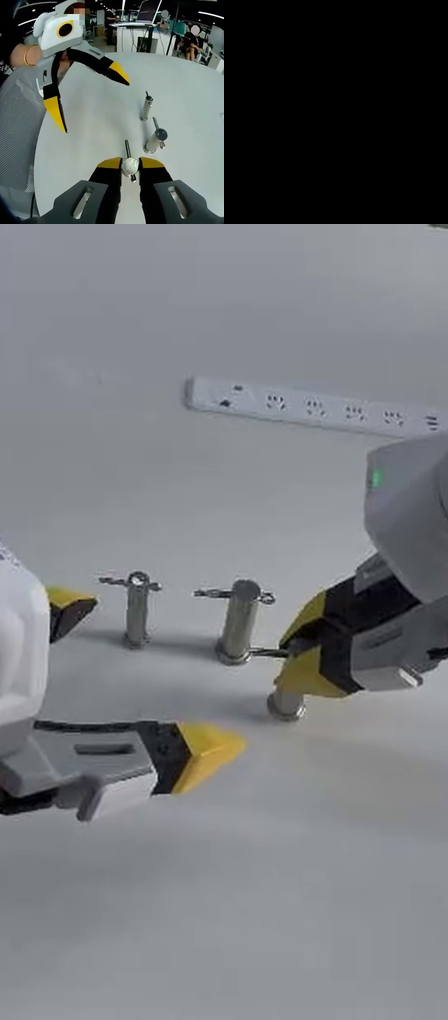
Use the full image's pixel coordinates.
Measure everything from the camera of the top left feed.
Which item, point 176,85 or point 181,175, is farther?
point 176,85

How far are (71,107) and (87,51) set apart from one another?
0.492 feet

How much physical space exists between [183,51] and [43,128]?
241.2cm

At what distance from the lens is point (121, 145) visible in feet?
0.59

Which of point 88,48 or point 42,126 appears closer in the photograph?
point 88,48

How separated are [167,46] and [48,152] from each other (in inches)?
86.96

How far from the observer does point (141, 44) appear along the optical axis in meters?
1.89

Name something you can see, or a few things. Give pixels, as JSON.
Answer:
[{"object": "cotter pin", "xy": [127, 148]}]

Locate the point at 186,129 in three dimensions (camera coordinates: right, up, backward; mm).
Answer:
(171, -42, -180)

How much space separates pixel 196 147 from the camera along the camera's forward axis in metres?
0.15

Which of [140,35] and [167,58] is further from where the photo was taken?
[140,35]

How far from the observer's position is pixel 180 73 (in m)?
0.33

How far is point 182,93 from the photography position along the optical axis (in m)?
0.25

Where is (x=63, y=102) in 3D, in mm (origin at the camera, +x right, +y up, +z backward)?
(-141, 28, -262)

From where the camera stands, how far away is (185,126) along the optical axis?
186 mm

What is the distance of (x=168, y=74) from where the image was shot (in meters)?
0.32

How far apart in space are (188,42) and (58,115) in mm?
2489

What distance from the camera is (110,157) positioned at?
168 mm
